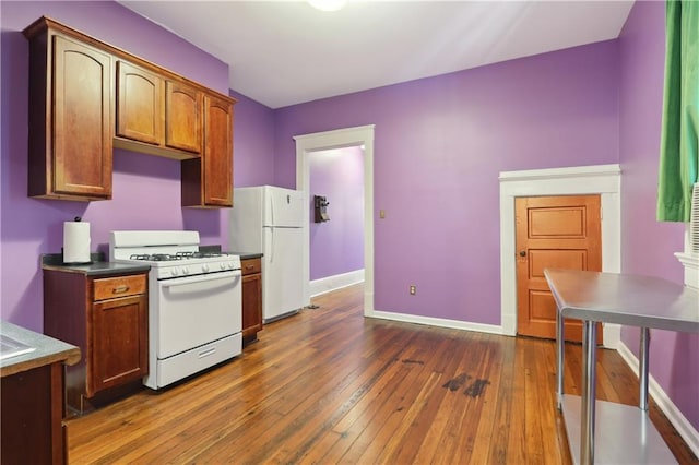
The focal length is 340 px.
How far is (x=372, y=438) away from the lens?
182 centimetres

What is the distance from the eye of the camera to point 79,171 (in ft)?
7.43

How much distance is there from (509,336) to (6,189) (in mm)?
4252

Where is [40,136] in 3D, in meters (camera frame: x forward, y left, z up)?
(2.16, 1.96, 0.61)

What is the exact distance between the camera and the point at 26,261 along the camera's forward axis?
2205mm

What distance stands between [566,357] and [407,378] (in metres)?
1.47

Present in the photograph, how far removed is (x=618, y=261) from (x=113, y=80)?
4.42m

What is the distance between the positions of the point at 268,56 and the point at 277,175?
178 cm

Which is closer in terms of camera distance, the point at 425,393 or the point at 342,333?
the point at 425,393

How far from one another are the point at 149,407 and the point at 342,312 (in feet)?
8.69

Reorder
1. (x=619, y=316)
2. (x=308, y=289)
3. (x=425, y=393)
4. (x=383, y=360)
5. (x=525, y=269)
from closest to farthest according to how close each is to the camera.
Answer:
(x=619, y=316) → (x=425, y=393) → (x=383, y=360) → (x=525, y=269) → (x=308, y=289)

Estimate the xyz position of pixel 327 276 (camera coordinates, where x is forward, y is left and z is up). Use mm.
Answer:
(5895, 388, -767)

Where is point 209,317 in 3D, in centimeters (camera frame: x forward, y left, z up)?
(266, 110, -66)

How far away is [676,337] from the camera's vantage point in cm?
196

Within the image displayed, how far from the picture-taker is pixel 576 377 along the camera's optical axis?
98.8 inches

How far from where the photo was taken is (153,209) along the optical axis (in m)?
3.00

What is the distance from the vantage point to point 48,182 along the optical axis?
213cm

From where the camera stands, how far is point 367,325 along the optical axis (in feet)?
12.9

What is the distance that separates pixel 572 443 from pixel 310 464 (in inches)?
50.7

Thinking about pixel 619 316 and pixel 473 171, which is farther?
pixel 473 171

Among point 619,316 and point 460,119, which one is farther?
point 460,119

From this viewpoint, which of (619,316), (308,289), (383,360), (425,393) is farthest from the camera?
(308,289)

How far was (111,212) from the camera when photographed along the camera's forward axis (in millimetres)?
2684
